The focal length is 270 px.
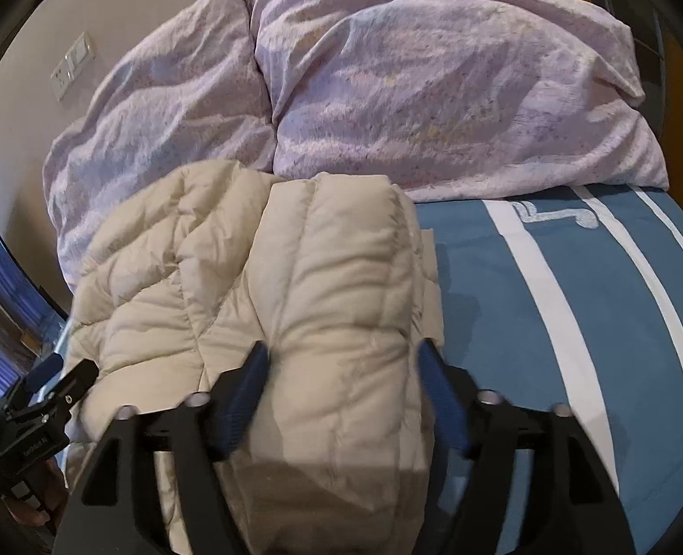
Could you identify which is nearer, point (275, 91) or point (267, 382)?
point (267, 382)

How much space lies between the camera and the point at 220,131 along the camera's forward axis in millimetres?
275

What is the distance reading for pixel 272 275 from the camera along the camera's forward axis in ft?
0.382

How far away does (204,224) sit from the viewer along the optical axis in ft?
0.447

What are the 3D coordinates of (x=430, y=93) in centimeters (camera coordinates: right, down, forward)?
(8.1, -16.7, 19.6)

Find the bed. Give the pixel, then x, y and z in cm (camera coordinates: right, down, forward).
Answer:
(433, 98), at (8.4, -16.3, 19.9)

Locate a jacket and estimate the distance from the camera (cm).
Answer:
(239, 262), 13.5 cm

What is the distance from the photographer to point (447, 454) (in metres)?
0.118

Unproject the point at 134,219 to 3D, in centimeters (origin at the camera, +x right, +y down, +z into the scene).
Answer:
(-14.5, -4.0, 14.6)

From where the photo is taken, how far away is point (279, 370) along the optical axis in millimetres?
99

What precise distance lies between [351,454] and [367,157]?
0.253 metres

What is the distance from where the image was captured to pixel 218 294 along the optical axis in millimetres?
126

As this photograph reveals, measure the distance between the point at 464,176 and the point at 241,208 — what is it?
0.719 feet

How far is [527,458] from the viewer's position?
0.100 meters

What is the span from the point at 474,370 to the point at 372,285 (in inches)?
3.86

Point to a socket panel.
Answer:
(73, 65)

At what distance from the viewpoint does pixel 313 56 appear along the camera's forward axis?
0.198 metres

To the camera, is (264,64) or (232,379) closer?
(232,379)
